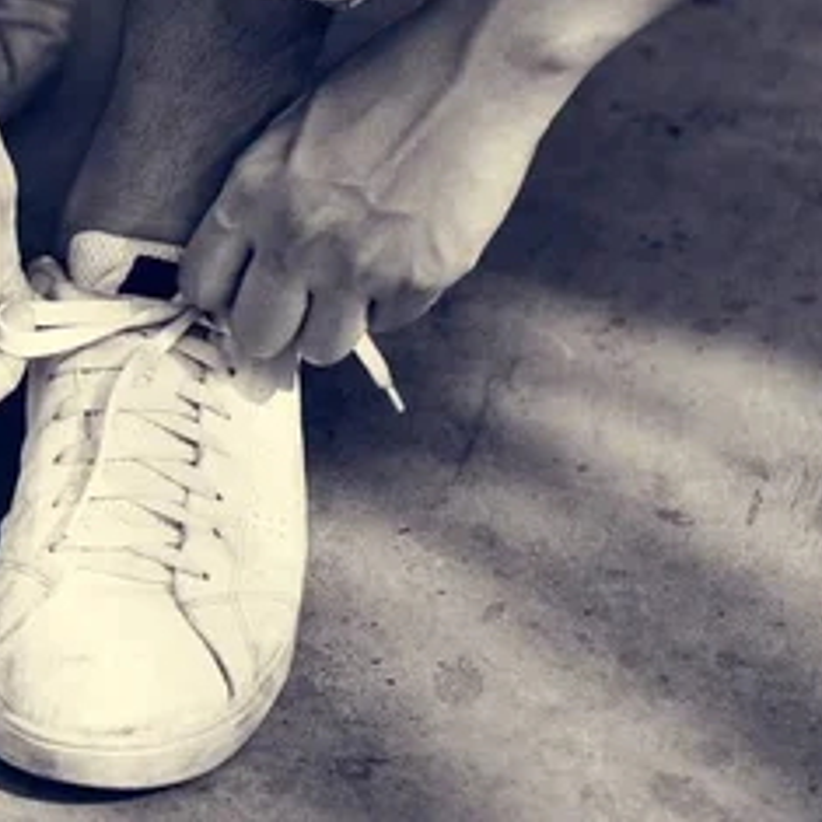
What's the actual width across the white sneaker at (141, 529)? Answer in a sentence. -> The estimated width of the white sneaker at (141, 529) is 0.11 m.
